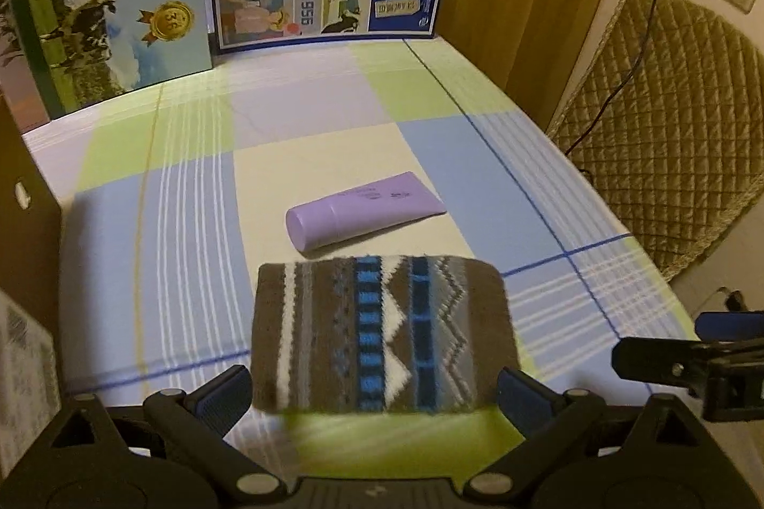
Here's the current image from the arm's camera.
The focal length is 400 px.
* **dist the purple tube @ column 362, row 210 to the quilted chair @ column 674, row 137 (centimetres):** 63.4
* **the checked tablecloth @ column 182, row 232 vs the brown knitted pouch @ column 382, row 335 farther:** checked tablecloth
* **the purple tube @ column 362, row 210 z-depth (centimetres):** 24.8
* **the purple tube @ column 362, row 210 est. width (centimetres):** 3.2
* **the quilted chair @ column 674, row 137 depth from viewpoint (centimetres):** 52.5
